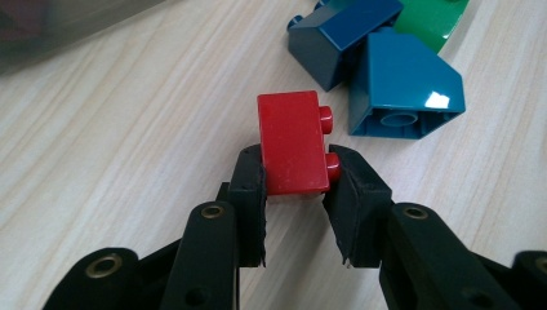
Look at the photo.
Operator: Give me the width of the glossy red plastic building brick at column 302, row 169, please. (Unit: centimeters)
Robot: Close to 1.9 centimeters.
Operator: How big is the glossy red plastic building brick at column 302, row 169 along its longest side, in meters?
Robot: That's around 0.031 meters.
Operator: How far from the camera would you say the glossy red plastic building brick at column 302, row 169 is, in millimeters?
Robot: The camera is 85 millimeters from the glossy red plastic building brick at column 302, row 169.
